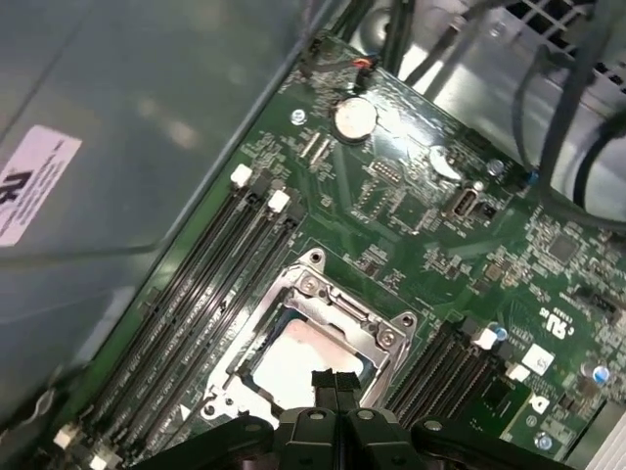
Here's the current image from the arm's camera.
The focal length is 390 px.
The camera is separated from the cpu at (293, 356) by 7.5 in.
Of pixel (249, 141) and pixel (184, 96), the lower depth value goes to pixel (184, 96).
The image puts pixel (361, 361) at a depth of 7.5 in.
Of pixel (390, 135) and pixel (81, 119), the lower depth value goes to pixel (81, 119).
